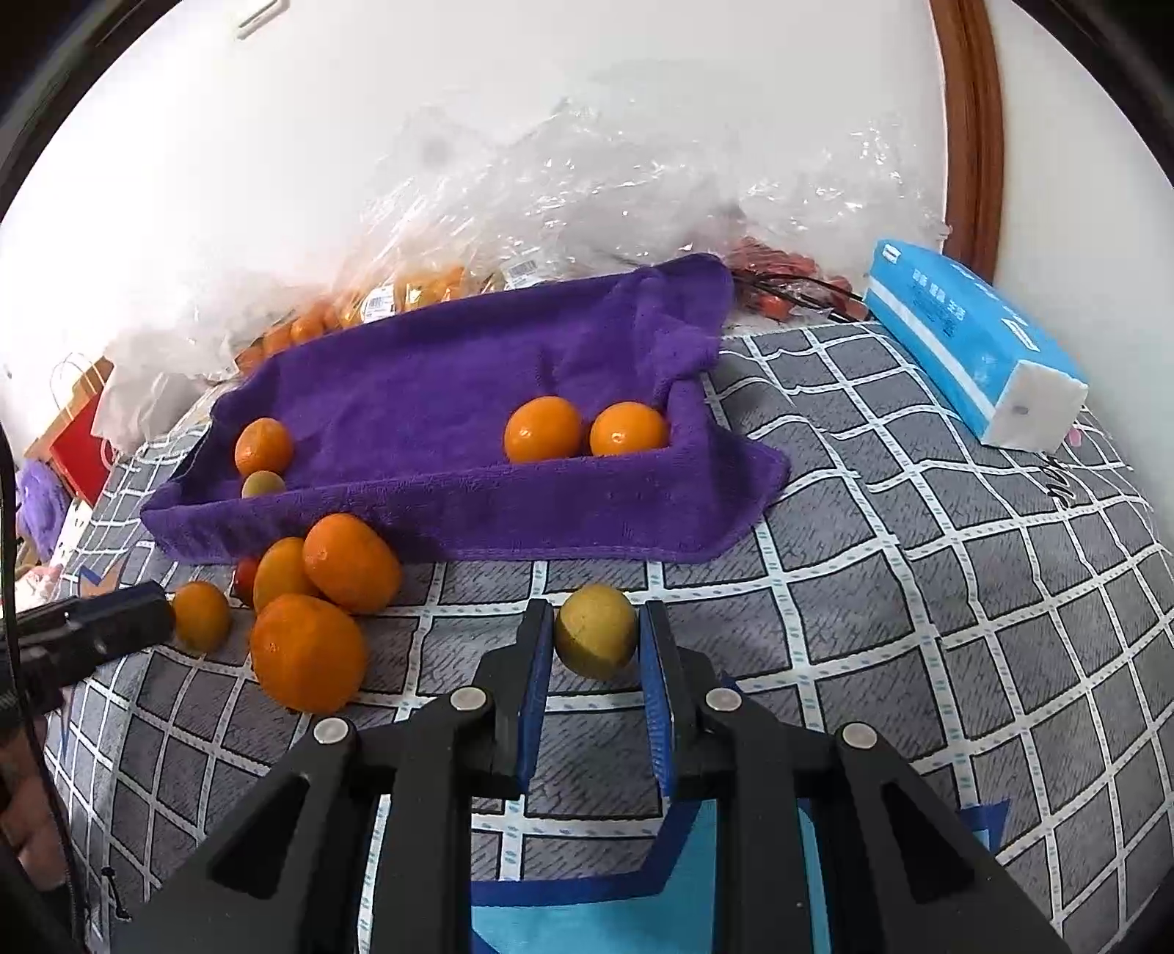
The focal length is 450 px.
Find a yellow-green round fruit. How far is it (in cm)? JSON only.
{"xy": [596, 617], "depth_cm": 10.7}
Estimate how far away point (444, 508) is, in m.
0.159
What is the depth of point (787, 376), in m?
0.236
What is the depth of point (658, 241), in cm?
30.6
